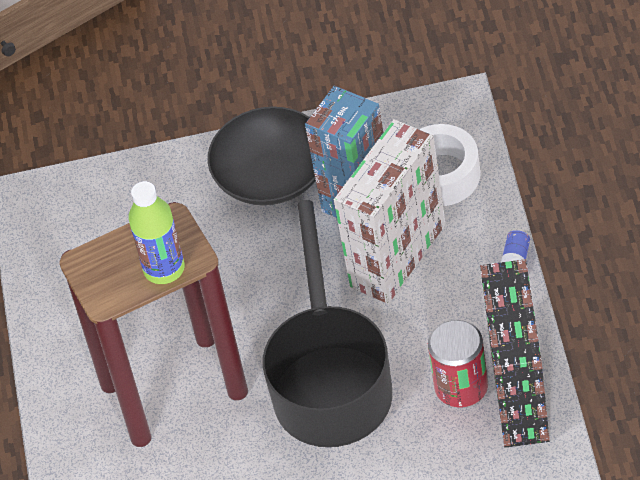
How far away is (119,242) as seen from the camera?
3.841 m

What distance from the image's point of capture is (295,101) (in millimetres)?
5416

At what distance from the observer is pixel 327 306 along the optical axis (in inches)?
157.09

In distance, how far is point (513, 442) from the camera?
3.923 m

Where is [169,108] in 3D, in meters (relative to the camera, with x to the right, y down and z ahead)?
(-0.280, -0.244, 5.442)

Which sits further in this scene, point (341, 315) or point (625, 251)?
point (625, 251)

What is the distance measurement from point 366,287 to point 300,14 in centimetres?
153.3

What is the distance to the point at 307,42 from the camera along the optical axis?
549.9 centimetres

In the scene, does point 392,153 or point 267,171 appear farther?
point 267,171

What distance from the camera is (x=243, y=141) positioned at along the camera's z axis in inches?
168.77

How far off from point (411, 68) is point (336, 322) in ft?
4.888

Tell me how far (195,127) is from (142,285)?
64.37 inches

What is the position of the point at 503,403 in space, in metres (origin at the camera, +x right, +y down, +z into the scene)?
(0.241, 0.215, 3.847)

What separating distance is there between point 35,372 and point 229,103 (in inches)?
56.00

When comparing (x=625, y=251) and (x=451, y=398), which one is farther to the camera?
(x=625, y=251)

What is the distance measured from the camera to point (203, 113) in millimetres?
5425

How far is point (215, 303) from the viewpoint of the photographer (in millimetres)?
3848
